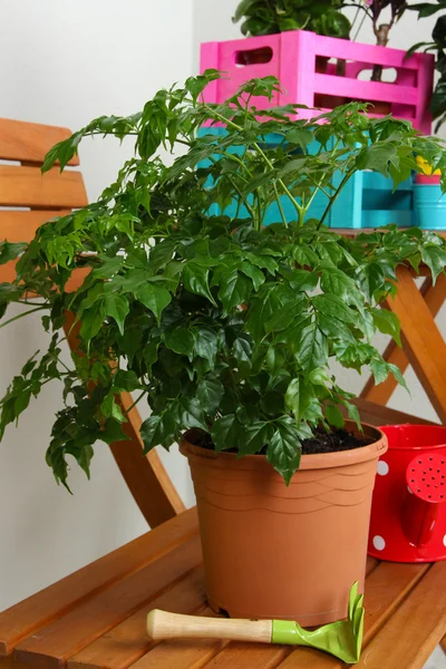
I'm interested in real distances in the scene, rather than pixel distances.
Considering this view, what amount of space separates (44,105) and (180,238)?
93 cm

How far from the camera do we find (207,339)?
727mm

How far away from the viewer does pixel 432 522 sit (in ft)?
3.40

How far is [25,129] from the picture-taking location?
1301mm

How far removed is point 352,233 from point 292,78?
1.12 feet

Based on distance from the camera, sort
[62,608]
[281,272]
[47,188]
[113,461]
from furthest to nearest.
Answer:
[113,461] > [47,188] > [62,608] > [281,272]

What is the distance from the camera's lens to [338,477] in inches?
31.8

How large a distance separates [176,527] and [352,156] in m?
0.59

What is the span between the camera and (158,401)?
2.52 ft

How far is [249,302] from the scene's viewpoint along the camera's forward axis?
729 millimetres

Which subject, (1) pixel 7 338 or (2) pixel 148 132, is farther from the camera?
(1) pixel 7 338

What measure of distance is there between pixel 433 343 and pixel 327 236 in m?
0.45

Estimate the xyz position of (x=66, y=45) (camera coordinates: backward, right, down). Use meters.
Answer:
(-1.61, -0.29, -0.54)

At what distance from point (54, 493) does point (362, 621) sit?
0.96m

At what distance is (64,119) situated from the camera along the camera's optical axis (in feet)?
5.33

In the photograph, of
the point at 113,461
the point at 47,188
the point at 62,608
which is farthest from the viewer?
the point at 113,461

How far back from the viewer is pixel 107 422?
0.79 metres

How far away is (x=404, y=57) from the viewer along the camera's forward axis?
147cm

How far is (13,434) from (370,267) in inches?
36.8

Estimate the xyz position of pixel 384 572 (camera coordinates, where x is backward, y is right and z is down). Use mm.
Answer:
(-998, 187, 276)

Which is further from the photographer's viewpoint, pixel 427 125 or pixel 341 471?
pixel 427 125

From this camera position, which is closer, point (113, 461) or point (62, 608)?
point (62, 608)

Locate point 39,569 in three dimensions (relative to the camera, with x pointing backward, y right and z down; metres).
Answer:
(-1.65, -0.35, 0.45)
